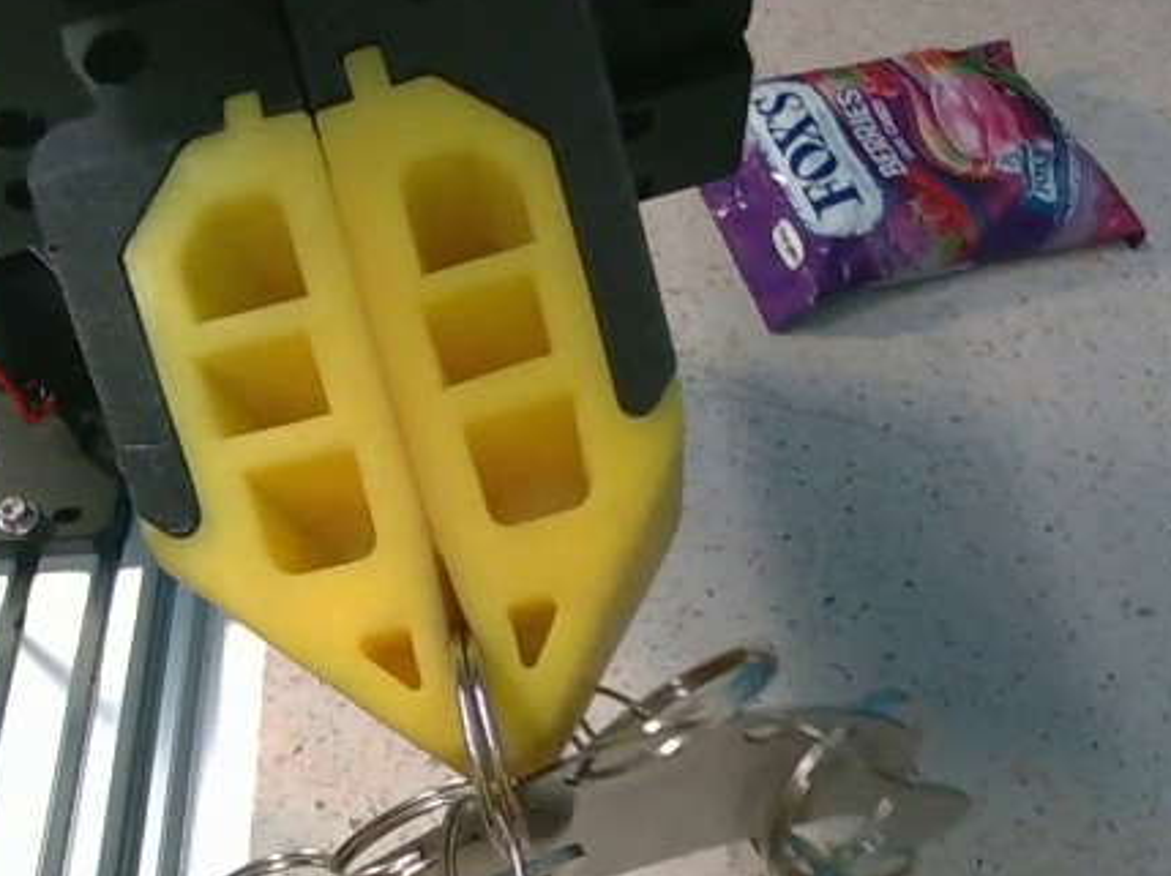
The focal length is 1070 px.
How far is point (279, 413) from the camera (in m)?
0.104
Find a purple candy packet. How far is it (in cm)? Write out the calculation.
Pixel: (915, 165)
Endpoints: (717, 219), (1070, 134)
Size in the image = √((1070 − 717)² + (219 − 134)²) = 363 px
Real size ≈ 15.1 cm
Depth = focal length × real size / size in the image = 1070 × 15.1 / 363 = 44.5 cm
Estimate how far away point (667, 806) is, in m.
0.114
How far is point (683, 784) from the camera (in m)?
0.112
